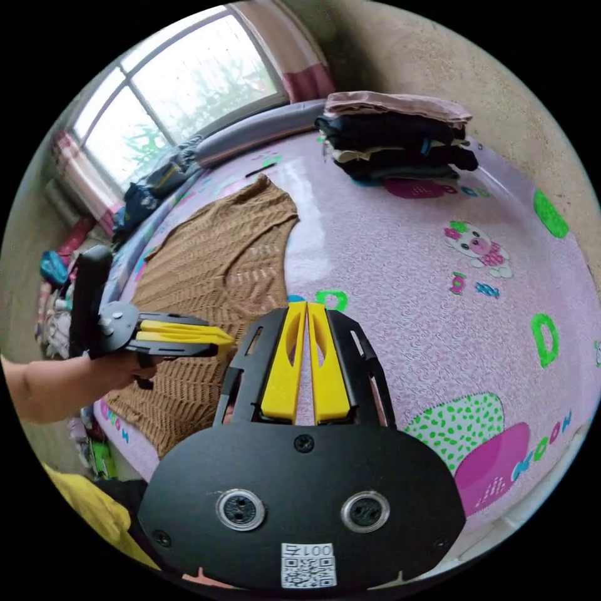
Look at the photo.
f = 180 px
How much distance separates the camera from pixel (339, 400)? 62 millimeters.
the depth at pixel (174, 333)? 158 millimeters.
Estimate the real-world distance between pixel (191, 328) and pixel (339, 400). 178 millimeters.
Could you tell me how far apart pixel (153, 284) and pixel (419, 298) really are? 585 millimeters.
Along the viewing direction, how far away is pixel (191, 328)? 173 millimeters.
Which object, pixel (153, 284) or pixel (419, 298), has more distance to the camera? Pixel (153, 284).
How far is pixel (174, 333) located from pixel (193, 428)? 139 millimeters.
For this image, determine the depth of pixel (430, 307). 166 millimeters.
